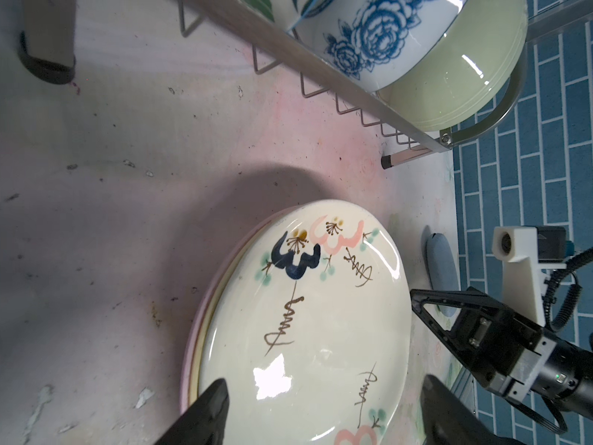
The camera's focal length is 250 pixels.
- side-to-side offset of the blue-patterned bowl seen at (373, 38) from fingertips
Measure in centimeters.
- right 2.5 cm
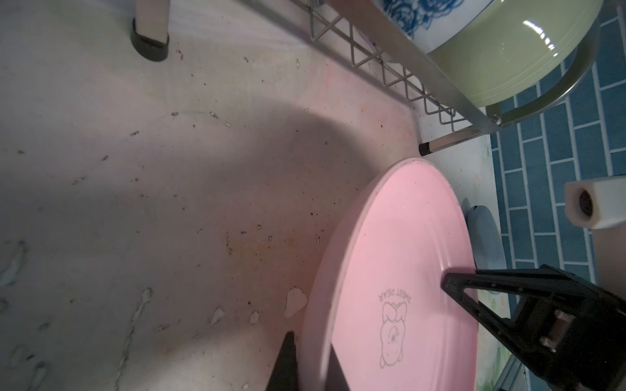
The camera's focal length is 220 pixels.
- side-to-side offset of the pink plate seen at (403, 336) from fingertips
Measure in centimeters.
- right 7.2 cm
